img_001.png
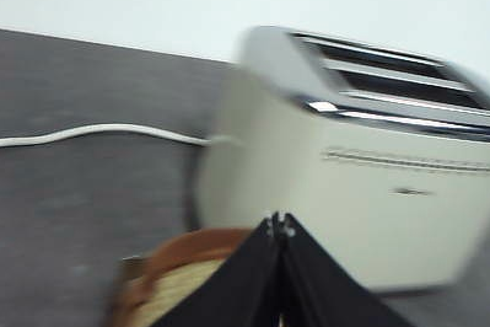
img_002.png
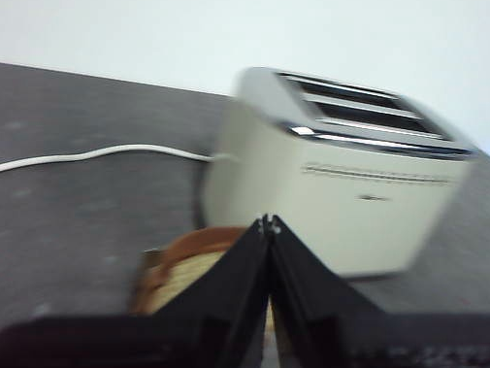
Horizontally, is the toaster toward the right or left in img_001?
Right.
